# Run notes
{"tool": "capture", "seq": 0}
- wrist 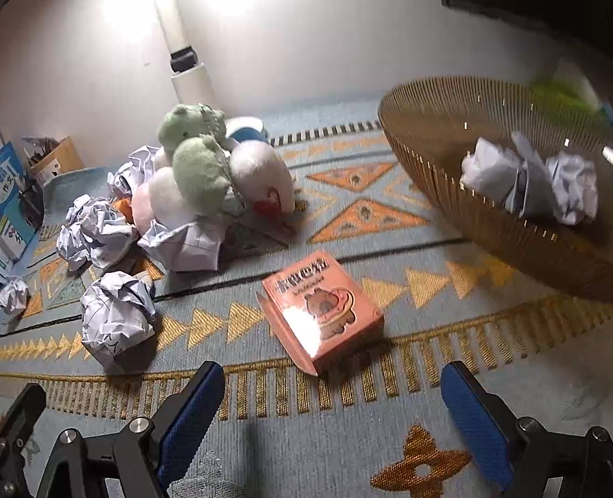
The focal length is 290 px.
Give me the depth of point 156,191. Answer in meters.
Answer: approximately 0.184 m
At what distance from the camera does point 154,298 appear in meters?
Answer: approximately 0.187 m
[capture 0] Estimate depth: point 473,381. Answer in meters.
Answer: approximately 0.080 m
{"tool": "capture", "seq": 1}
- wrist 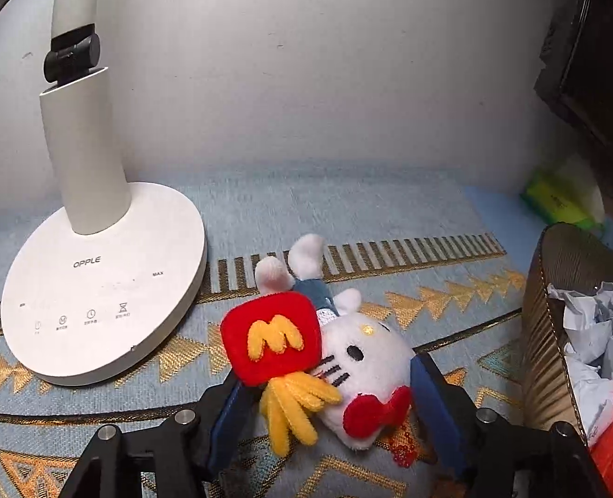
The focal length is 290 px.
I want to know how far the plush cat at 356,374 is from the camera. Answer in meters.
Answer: approximately 0.093 m
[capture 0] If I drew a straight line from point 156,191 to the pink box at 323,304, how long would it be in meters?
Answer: approximately 0.144 m
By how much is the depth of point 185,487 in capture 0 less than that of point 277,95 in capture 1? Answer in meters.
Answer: 0.109 m
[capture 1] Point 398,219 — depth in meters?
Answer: approximately 0.231 m
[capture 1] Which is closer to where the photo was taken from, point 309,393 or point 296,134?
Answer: point 309,393
